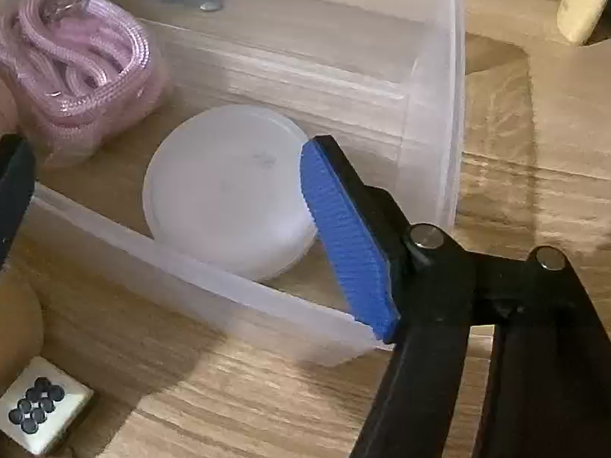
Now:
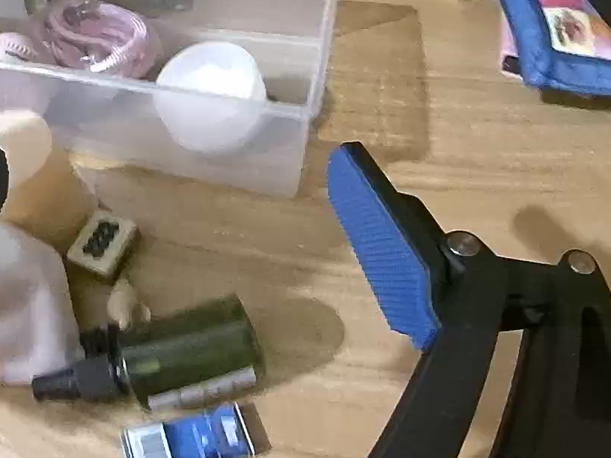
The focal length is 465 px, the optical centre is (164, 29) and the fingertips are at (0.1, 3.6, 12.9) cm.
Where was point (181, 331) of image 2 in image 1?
out of view
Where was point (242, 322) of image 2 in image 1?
out of view
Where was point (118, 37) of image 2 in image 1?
[110, 56]
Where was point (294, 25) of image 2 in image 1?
[366, 56]
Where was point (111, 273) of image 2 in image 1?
[48, 453]
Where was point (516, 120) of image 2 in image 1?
out of view
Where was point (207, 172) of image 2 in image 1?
[208, 308]
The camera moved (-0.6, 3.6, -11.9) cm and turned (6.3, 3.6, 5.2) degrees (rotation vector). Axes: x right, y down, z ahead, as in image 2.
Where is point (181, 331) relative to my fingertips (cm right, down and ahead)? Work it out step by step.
In image 1: out of view, so can't triangulate
Depth ≈ 15.2 cm
Right of the camera ≈ 0.6 cm
Down from the camera ≈ 11.7 cm
Offset = (right, down, depth) - fingertips = (0.6, 11.7, 15.2) - (0.1, 3.6, 12.9) = (0.5, 8.1, 2.3) cm
Would closing now pinch that exact spot? no
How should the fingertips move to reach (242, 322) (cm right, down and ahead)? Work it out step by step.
In image 1: out of view, so can't triangulate
Depth ≈ 15.0 cm
Right of the camera ≈ 3.0 cm
Down from the camera ≈ 11.2 cm
Offset = (right, down, depth) - fingertips = (3.0, 11.2, 15.0) - (0.1, 3.6, 12.9) = (2.9, 7.6, 2.1) cm
Would closing now pinch that exact spot? no
